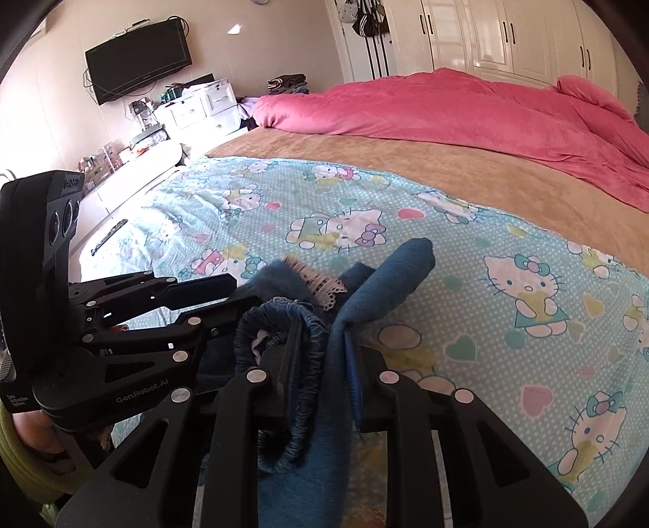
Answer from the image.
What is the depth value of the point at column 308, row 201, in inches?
It's 15.2 in away.

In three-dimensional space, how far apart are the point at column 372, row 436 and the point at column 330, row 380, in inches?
3.0 in or so.

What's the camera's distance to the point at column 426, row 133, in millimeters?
About 493 mm.

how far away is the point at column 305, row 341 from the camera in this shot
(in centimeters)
Looks like 11.9 cm.

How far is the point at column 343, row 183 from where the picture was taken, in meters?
Close to 0.404 m.

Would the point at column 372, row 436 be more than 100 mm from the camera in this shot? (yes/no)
yes

